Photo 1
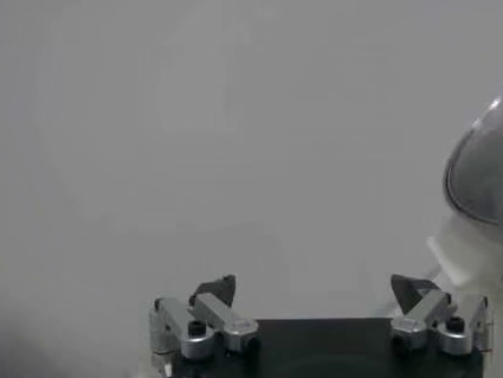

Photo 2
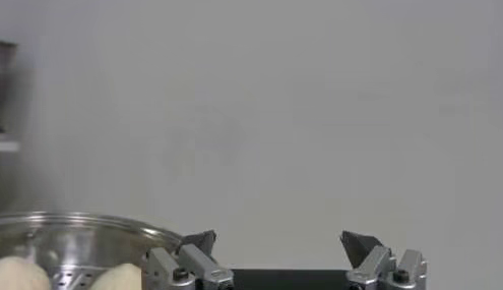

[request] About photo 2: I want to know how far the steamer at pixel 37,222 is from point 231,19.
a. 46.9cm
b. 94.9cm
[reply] a
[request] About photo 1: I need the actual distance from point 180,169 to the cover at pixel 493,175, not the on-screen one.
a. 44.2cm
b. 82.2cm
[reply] a
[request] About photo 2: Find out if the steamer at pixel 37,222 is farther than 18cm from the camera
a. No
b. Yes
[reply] b
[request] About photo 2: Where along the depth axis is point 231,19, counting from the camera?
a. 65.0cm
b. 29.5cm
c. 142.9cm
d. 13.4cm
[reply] a
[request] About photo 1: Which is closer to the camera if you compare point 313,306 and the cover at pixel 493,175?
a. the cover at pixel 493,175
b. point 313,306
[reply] a
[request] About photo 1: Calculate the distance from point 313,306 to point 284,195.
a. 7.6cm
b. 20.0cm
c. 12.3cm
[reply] b
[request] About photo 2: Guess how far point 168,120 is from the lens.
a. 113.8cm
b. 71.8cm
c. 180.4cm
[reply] b
